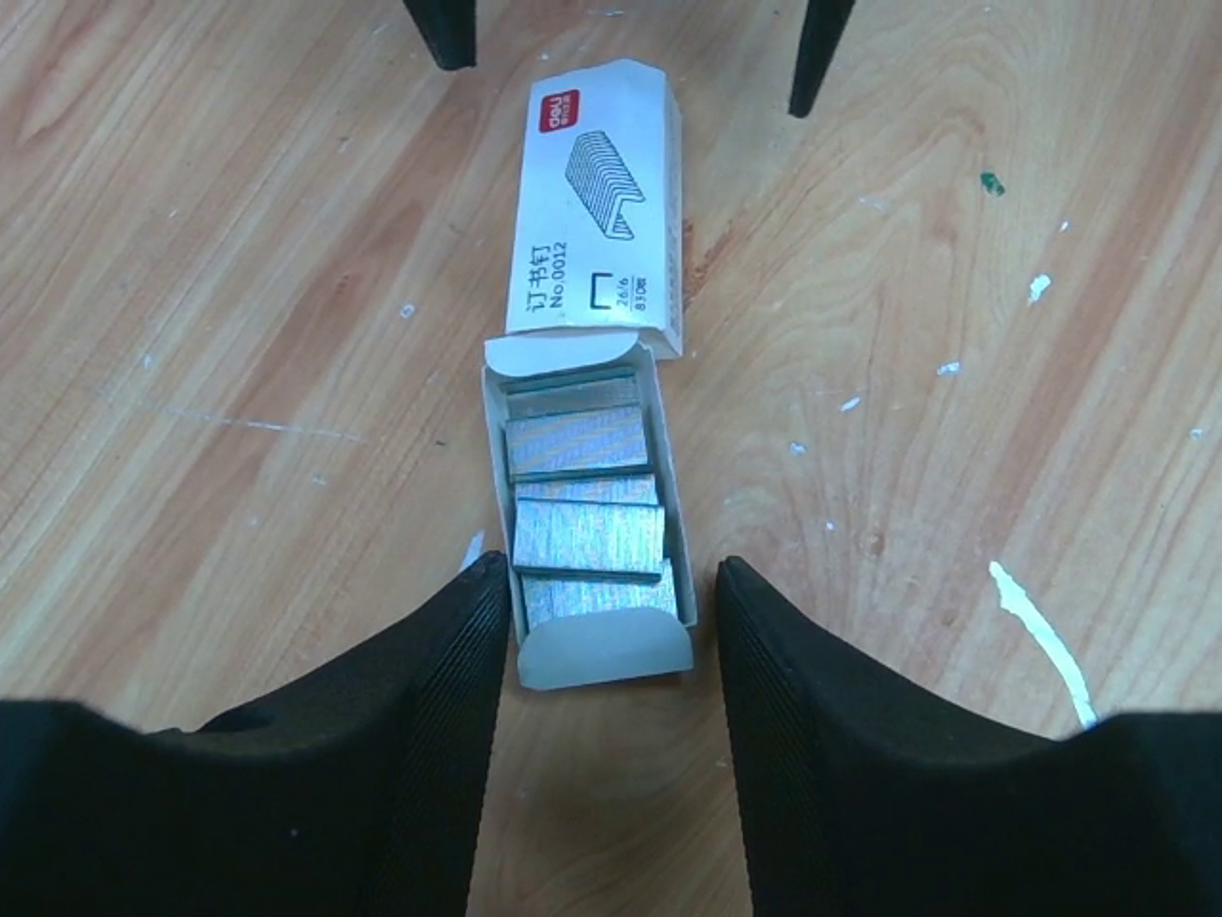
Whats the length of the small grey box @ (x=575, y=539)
I make the small grey box @ (x=575, y=539) about 26 mm.
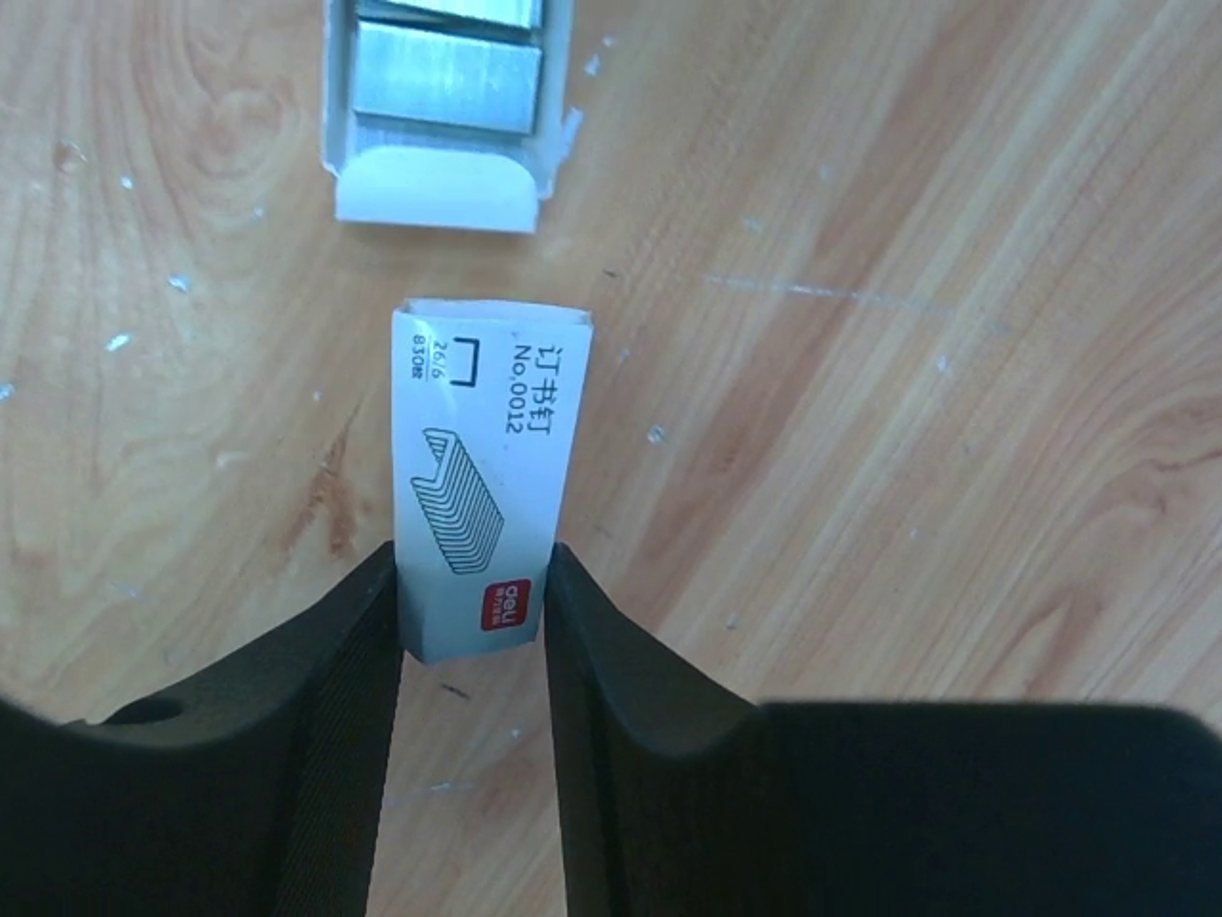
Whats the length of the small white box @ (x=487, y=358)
I make the small white box @ (x=487, y=358) about 55 mm.
